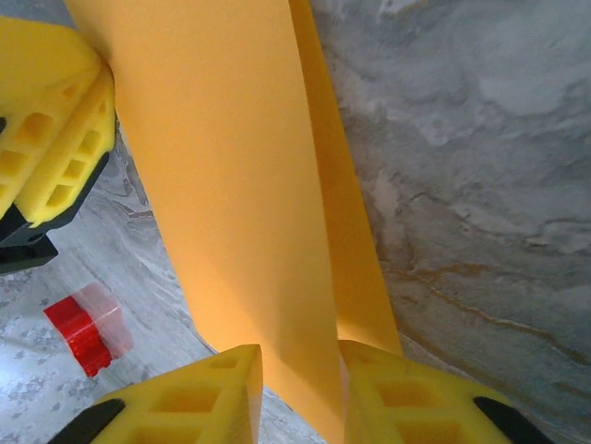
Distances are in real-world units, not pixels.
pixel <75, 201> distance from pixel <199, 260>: 0.06 m
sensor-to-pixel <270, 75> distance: 0.08 m
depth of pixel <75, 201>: 0.14 m
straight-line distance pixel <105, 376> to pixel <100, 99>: 0.61 m
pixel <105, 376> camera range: 0.60 m
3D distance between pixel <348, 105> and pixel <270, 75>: 0.02 m
